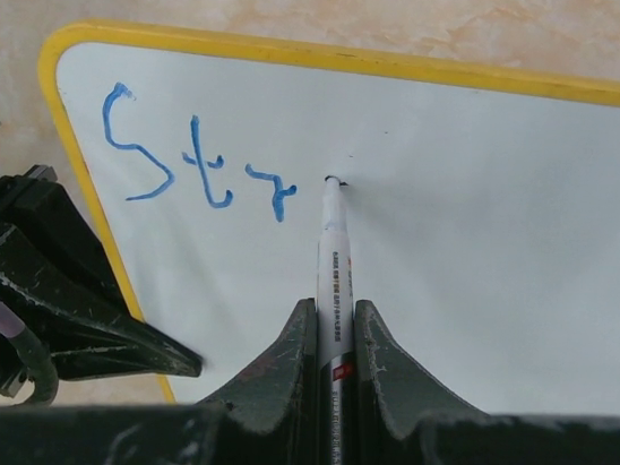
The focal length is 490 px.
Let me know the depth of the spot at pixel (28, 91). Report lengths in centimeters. 42.0cm
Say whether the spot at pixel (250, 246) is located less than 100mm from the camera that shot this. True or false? False
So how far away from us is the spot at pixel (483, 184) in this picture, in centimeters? 16.7cm
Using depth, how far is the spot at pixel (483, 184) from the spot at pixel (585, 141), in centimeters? 3.5cm
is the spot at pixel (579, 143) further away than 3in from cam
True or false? True
